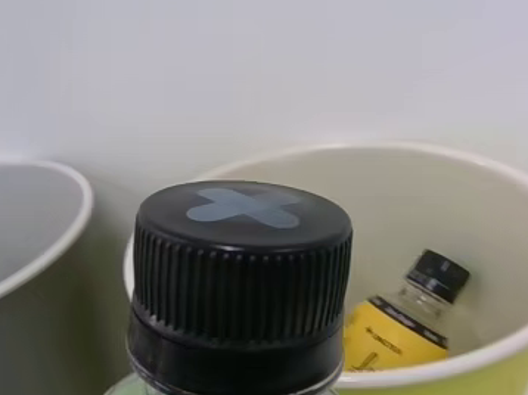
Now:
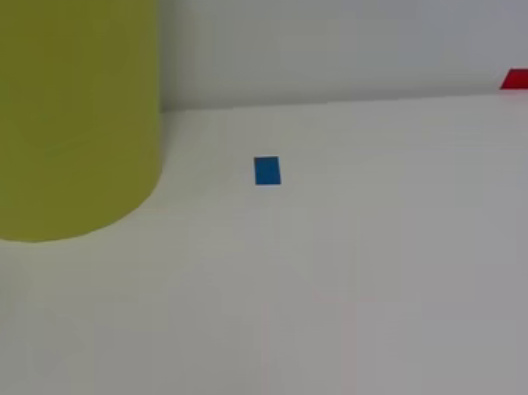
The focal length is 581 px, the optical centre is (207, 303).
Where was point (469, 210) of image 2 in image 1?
out of view
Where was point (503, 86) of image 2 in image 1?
out of view
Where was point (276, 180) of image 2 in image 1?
out of view
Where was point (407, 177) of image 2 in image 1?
out of view
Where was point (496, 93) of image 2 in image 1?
out of view
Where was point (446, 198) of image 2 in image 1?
out of view
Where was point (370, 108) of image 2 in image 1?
out of view
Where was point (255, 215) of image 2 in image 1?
out of view
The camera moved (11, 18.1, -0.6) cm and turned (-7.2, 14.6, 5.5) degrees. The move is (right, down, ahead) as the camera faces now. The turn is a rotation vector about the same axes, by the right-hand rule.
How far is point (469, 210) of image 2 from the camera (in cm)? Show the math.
Same point in image 1: out of view, so can't triangulate
Depth ≈ 39.6 cm
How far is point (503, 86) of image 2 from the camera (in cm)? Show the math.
Same point in image 1: out of view, so can't triangulate
Depth ≈ 51.5 cm
